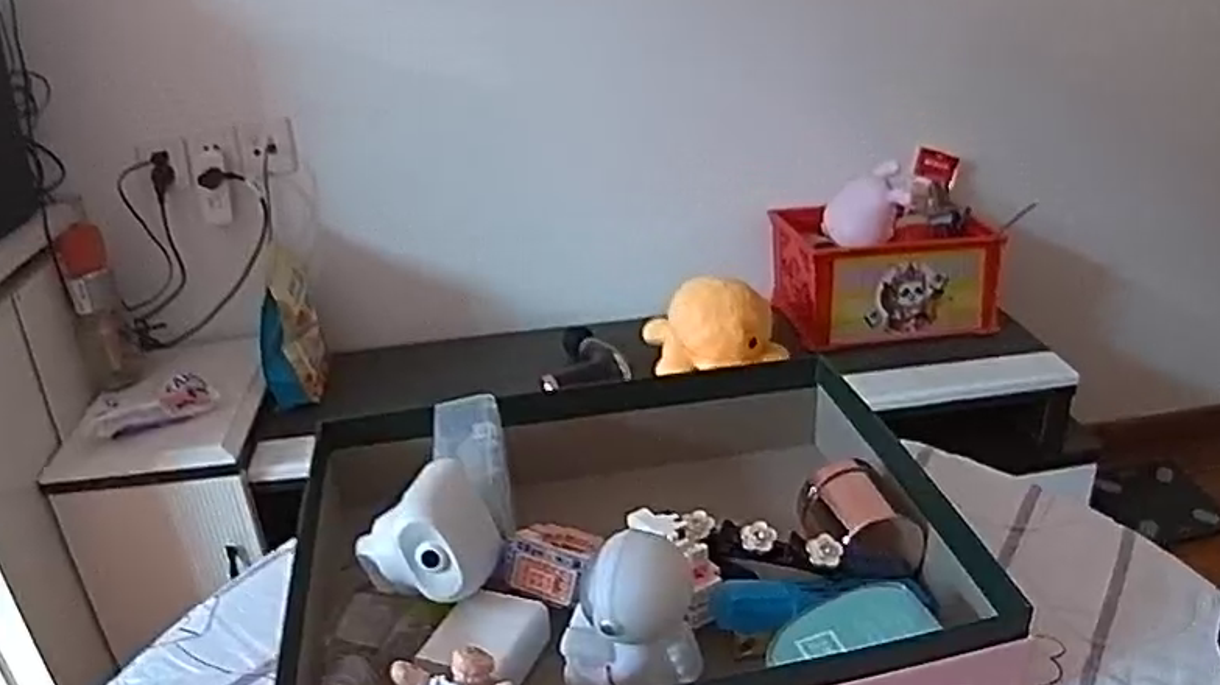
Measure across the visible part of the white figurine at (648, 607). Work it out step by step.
Actual size: about 4.6 cm
Edges: (571, 616), (691, 603)
Size in the image = sqrt((691 - 571)^2 + (616 - 603)^2) = 121 px
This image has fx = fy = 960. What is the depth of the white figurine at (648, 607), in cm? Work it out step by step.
Distance = focal length * actual size / size in the image = 960 * 4.6 / 121 = 36.5 cm
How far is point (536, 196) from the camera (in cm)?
146.3
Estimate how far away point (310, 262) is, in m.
1.491
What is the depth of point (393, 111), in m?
1.395
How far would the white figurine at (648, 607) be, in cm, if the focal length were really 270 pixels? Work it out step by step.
Distance = focal length * actual size / size in the image = 270 * 4.6 / 121 = 10.3 cm
